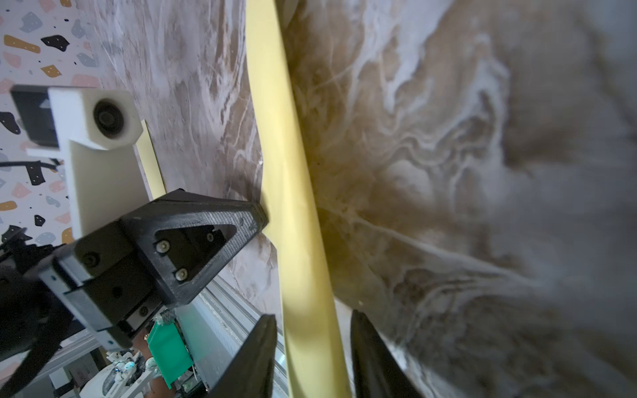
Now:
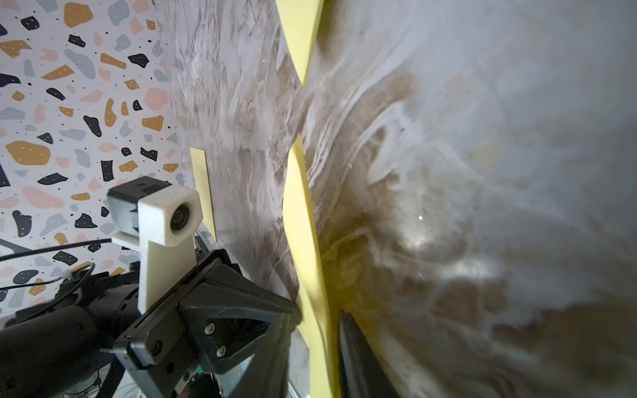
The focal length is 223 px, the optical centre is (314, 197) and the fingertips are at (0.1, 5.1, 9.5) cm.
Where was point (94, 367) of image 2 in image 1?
[30, 326]
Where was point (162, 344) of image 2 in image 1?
[99, 257]
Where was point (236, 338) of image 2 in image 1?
[199, 263]
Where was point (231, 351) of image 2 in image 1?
[194, 274]
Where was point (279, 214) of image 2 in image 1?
[223, 128]
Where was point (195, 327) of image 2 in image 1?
[143, 244]
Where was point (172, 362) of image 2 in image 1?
[119, 286]
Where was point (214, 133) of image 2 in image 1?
[150, 90]
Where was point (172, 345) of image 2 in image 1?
[114, 261]
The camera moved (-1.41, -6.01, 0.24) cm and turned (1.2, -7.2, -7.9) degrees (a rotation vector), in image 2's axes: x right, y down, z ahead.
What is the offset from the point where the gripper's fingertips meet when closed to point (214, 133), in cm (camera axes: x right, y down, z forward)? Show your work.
Match in image 1: (150, 90)
Lens distortion: small
Corrected for the turn = (150, 90) rotated by (-1.2, 7.2, 7.9) degrees = (205, 85)
Parallax in y = 85 - 133 = -48 px
Pixels from centre = 85 - 197 = -112 px
Depth = (focal length * move down - pixels from centre * move ahead) / parallax = (223 * (-6.01) - (-112) * 0.24) / (-48) = (-1340.23 - (-26.88)) / (-48) = -1313.35 / (-48) = 27.4 cm
Right of the camera ≈ -12.2 cm
Down from the camera ≈ -7.3 cm
Offset = (right, down, depth) - fingertips = (-12.2, -7.3, 27.4) - (0.1, 5.1, 9.5) = (-12.3, -12.4, 17.9) cm
Between the fingers? no
